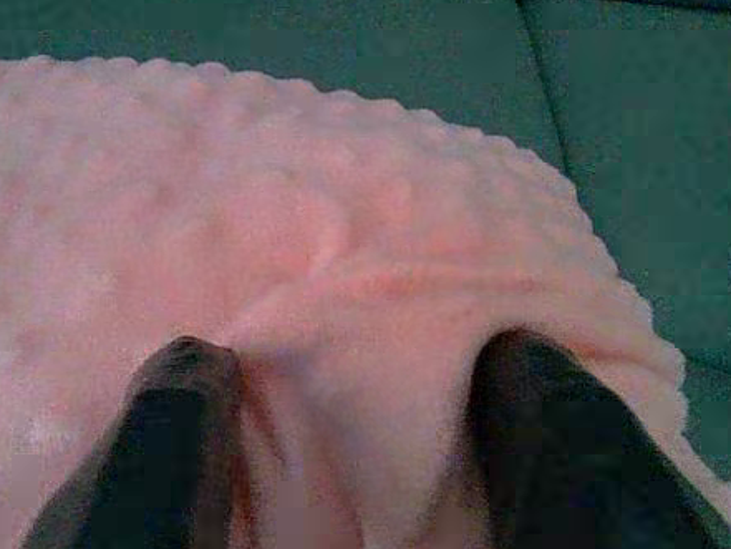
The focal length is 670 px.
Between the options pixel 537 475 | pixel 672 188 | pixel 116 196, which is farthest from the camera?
pixel 672 188

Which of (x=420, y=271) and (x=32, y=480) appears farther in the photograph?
(x=420, y=271)

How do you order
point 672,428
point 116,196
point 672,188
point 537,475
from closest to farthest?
point 537,475
point 672,428
point 116,196
point 672,188

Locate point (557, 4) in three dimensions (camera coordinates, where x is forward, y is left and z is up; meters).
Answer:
(0.440, -0.119, 0.168)

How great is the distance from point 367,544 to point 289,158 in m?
0.082

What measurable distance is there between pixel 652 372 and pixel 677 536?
0.168 ft

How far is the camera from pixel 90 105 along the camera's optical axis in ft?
0.533

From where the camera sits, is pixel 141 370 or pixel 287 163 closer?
pixel 141 370

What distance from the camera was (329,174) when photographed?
13.4cm

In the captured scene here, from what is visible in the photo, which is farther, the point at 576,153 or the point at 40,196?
the point at 576,153

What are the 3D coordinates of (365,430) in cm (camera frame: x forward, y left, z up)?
(9.1, 0.0, -2.1)

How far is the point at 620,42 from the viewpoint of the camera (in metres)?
0.414

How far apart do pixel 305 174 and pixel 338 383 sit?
52 mm

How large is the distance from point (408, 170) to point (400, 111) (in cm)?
3.6

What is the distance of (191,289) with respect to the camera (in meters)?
0.113

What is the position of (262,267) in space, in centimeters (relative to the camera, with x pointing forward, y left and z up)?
(11.6, 1.8, 0.1)

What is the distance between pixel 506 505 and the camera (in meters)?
0.084

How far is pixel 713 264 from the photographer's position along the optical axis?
0.964 feet

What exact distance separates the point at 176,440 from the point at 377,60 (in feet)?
1.127

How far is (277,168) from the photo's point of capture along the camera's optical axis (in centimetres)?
13.6

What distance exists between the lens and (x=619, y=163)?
339 mm

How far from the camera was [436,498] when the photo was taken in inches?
3.43

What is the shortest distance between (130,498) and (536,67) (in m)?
0.383
